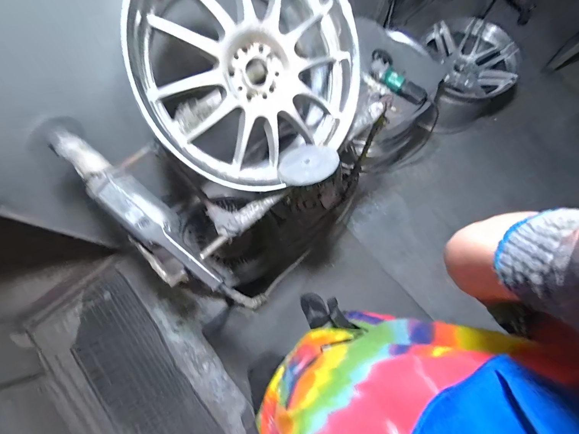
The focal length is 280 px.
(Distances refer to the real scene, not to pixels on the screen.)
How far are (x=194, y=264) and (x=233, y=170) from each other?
0.223m

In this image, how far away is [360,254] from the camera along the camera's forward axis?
1.326m

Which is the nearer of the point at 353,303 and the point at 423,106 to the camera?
the point at 423,106

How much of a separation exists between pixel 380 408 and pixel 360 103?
2.256 feet

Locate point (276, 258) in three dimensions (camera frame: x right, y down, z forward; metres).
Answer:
(-0.056, 0.177, 1.174)

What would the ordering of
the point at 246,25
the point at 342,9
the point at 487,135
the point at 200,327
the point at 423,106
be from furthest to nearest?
1. the point at 487,135
2. the point at 200,327
3. the point at 423,106
4. the point at 342,9
5. the point at 246,25

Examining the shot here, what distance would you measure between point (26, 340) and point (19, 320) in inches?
3.68

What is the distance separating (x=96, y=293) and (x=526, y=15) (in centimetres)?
264.9

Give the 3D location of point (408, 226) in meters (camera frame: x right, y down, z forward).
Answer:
(0.589, 0.048, 1.369)

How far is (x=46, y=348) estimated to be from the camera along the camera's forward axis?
1.188 m

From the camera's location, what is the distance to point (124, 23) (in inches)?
17.42

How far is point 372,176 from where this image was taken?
1374mm

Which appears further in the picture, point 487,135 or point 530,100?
point 487,135

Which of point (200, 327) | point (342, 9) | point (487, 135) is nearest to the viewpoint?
point (342, 9)

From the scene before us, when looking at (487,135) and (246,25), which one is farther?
(487,135)

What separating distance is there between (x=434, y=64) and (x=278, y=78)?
841 millimetres

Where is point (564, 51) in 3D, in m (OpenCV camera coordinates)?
(1.486, -0.896, 1.493)

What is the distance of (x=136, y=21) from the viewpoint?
0.463 metres

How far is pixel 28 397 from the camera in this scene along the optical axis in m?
1.018

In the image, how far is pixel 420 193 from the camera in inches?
54.88

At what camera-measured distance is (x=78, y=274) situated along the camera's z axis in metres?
1.307

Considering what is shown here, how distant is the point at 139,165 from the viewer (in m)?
0.967

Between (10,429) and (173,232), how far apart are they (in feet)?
3.399
